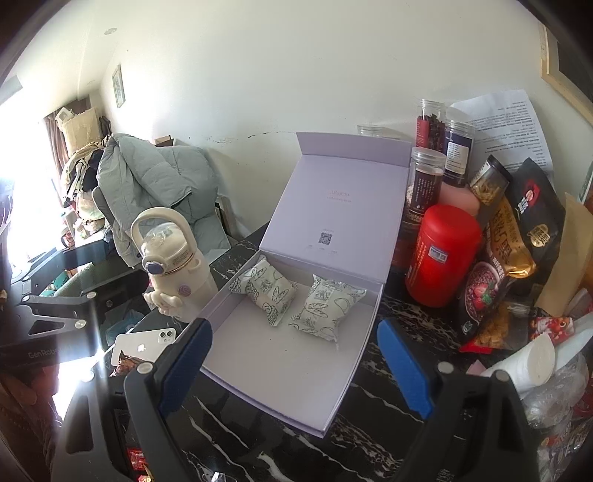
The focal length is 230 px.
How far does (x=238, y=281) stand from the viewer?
0.361 m

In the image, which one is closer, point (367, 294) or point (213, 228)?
point (367, 294)

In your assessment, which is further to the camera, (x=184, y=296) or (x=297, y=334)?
(x=297, y=334)

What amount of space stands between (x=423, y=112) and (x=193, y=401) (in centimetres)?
61.9

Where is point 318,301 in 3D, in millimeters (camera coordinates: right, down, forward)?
(34, 63, 314)

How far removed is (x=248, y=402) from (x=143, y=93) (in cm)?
166.9

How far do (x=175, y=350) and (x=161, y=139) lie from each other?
1369mm

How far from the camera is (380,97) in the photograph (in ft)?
1.268

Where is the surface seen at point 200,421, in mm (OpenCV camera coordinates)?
(-127, 222, 228)

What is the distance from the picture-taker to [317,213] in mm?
391

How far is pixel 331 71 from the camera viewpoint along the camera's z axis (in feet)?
1.341

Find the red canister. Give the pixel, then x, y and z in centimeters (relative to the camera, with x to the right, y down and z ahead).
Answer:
[439, 256], at (20.8, 0.0, 27.8)

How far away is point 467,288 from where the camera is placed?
28.5 centimetres

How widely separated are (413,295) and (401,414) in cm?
20.4

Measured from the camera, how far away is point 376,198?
1.198ft

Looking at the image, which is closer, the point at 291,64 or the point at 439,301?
the point at 439,301

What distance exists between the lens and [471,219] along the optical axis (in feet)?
0.876

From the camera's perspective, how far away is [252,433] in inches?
8.61

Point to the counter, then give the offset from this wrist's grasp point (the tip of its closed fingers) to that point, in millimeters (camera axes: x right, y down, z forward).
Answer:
(368, 395), offset (97, 146, 119)
